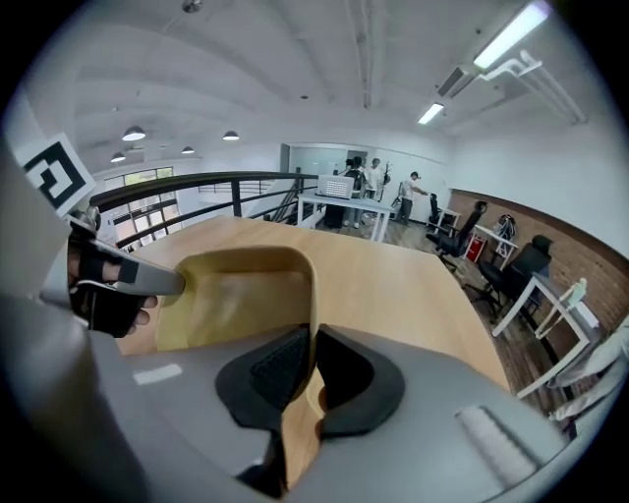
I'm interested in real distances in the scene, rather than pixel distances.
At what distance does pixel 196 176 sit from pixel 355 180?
1.796 m

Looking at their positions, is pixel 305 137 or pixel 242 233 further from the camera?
pixel 305 137

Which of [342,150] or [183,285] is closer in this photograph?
[183,285]

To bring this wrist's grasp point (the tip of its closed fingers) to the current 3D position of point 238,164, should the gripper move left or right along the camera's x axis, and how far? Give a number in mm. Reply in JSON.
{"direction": "left", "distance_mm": 3145}

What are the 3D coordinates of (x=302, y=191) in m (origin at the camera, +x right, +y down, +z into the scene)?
(-0.211, -0.978, 2.239)

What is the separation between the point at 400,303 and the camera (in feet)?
1.028

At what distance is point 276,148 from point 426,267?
19.391 feet

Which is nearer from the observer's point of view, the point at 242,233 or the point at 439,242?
the point at 242,233

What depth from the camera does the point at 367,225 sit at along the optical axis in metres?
3.360

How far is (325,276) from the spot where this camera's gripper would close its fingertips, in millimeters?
283

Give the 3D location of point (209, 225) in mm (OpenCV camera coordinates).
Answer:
(-530, -136, 643)

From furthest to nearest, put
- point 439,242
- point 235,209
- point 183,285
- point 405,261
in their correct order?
point 439,242
point 235,209
point 405,261
point 183,285

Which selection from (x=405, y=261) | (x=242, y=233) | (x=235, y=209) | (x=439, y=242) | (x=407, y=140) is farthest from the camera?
(x=407, y=140)

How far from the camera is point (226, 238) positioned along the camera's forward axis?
1.751ft

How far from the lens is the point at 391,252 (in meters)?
0.548

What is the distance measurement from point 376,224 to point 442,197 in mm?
3511

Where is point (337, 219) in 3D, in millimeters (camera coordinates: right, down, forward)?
(449, -672, 2941)

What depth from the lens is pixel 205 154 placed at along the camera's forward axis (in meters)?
5.184

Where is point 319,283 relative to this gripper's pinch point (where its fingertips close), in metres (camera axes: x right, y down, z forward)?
(0.018, 0.024, 0.255)

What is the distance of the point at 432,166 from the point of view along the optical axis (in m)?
3.384

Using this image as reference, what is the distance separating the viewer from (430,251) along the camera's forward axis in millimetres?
2401

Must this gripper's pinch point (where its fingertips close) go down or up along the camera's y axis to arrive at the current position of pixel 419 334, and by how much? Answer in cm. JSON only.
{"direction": "down", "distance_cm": 11.0}

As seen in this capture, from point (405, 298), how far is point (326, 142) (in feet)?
17.328

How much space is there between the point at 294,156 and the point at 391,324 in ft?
22.271

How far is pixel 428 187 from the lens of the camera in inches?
146.64

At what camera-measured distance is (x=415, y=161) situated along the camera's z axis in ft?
11.551

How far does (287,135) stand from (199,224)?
532.9 centimetres
